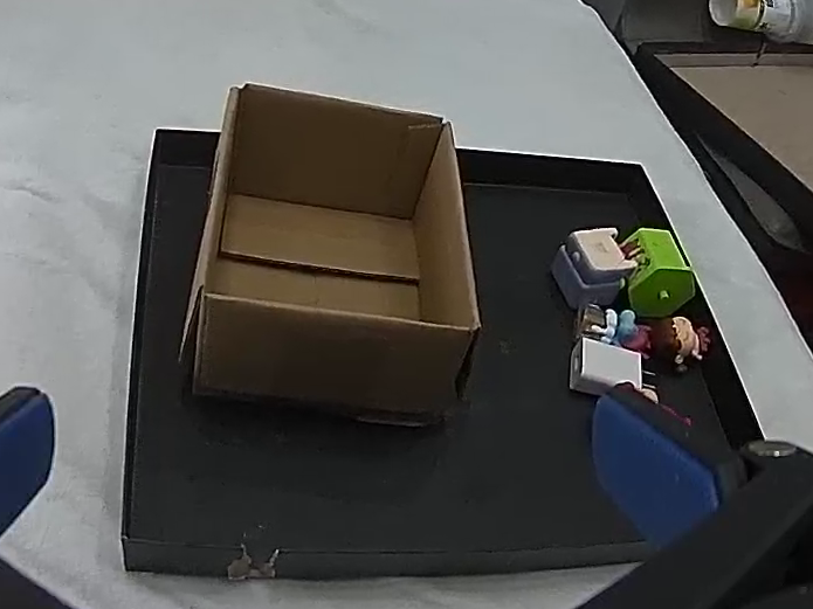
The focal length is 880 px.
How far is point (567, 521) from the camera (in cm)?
47.9
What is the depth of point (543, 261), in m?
0.65
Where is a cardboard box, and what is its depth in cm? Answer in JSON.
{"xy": [332, 276], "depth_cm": 58.5}
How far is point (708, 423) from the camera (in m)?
0.55
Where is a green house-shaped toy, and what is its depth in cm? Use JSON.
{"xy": [663, 282], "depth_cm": 59.5}
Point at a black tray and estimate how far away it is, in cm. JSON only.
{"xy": [274, 488], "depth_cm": 46.7}
